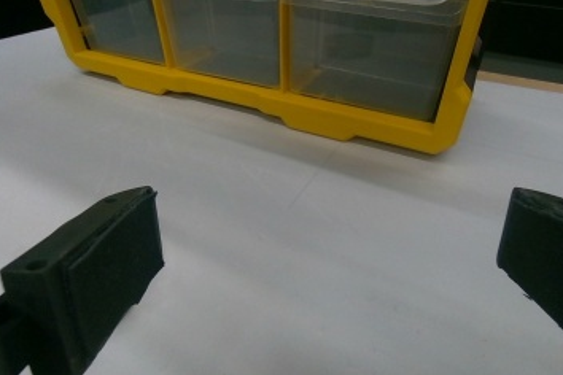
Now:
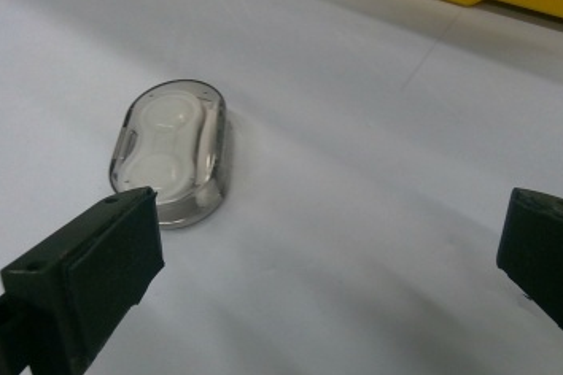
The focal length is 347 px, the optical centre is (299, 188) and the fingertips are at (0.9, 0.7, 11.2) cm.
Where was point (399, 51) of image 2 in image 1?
[290, 177]
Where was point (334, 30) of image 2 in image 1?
[240, 164]
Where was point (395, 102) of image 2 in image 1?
[284, 217]
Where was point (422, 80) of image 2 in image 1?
[307, 198]
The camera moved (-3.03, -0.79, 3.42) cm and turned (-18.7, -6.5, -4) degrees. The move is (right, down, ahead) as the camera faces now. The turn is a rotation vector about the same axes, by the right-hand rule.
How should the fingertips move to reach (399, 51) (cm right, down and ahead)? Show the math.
Same point in image 1: (290, 177)
Lens distortion: small
With the camera's turn undone = (290, 177) rotated by (18.7, 6.5, 4) degrees = (336, 59)
Parallax in x = 336 − 399 = -63 px
Pixels from centre = 336 − 299 = 37 px
Depth = (focal length × move right − pixels from centre × move ahead) / parallax = (347 × (-3.03) − 37 × 3.42) / (-63) = (-1051.41 − 126.54) / (-63) = -1177.95 / (-63) = 18.7 cm
Right of the camera = (x − centre x) × depth / focal length = (399 − 299) × 18.7 / 347 = 5.4 cm
Down from the camera = (y − centre y) × depth / focal length = (51 − 188) × 18.7 / 347 = -7.4 cm
From the fingertips = (right, down, depth) − fingertips = (5.4, -7.4, 18.7) − (0.9, 0.7, 11.2) = (4.5, -8.1, 7.5) cm
Would closing now pinch that exact spot? no
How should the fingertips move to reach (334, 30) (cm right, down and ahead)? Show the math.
Same point in image 1: (240, 164)
Lens distortion: small
With the camera's turn undone = (240, 164) rotated by (18.7, 6.5, 4) degrees = (283, 41)
Parallax in x = 283 − 334 = -51 px
Pixels from centre = 283 − 299 = -16 px
Depth = (focal length × move right − pixels from centre × move ahead) / parallax = (347 × (-3.03) − (-16) × 3.42) / (-51) = (-1051.41 − (-54.72)) / (-51) = -996.69 / (-51) = 19.5 cm
Right of the camera = (x − centre x) × depth / focal length = (334 − 299) × 19.5 / 347 = 2.0 cm
Down from the camera = (y − centre y) × depth / focal length = (30 − 188) × 19.5 / 347 = -8.9 cm
From the fingertips = (right, down, depth) − fingertips = (2.0, -8.9, 19.5) − (0.9, 0.7, 11.2) = (1.1, -9.6, 8.3) cm
Would closing now pinch that exact spot? no
